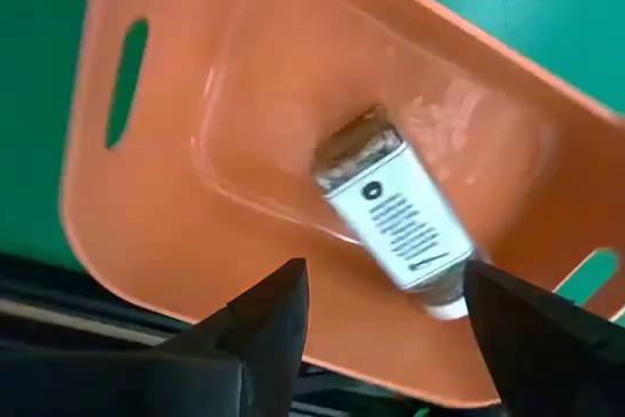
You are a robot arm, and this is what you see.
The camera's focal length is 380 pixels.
Input: Operator question: is the salmon tray at 152,209 on the right of the gripper? (yes/no)
Output: no
Input: What's the camera's distance to the salmon tray at 152,209 in mm?
Output: It's 162 millimetres away.
